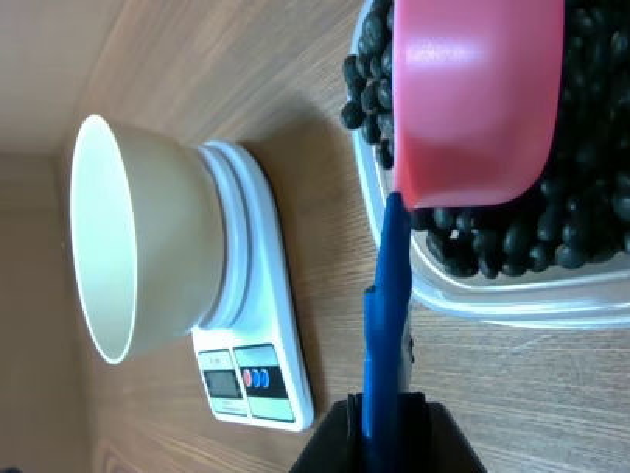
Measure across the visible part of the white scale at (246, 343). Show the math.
Physical size ≈ 20.8 cm
Edges: (209, 142), (263, 425)
Size in pixels = √((263 - 209)² + (425 - 142)²) = 288 px
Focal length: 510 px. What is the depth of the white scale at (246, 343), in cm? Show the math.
Depth = focal length · physical size / size in pixels = 510 · 20.8 / 288 = 36.8 cm
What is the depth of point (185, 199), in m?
0.307
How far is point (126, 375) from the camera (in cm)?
70.0
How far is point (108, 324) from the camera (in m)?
0.379
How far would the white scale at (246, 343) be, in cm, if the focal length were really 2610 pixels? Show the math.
Depth = focal length · physical size / size in pixels = 2610 · 20.8 / 288 = 188.5 cm
